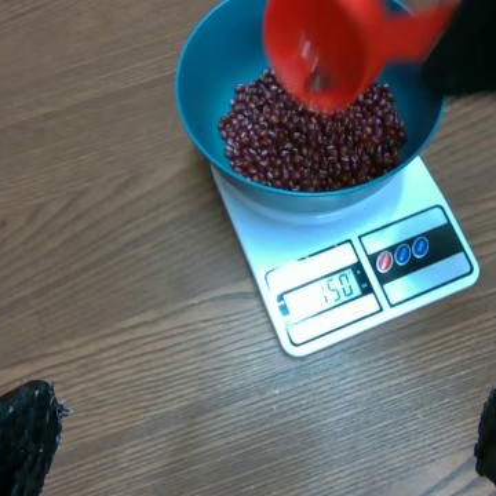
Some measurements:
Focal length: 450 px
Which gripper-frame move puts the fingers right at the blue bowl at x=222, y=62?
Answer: I'd say 1.5 inches to the left, 2.0 inches up and 10.7 inches forward.
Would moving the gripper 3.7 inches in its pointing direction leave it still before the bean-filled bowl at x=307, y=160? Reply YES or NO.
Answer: YES.
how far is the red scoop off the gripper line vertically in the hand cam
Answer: Around 2.7 inches up, I think.
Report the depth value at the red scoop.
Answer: Maybe 8.4 inches.
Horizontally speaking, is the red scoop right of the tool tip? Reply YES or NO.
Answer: YES.
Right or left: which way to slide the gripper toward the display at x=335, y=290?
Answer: Pretty sure it's right.
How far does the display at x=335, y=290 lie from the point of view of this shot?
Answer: Somewhere near 12.4 inches.
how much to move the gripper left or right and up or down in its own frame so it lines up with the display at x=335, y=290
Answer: In the gripper's own frame, pointing the fingers straight at the display at x=335, y=290 calls for a shift of 1.6 inches to the right and 3.6 inches down.
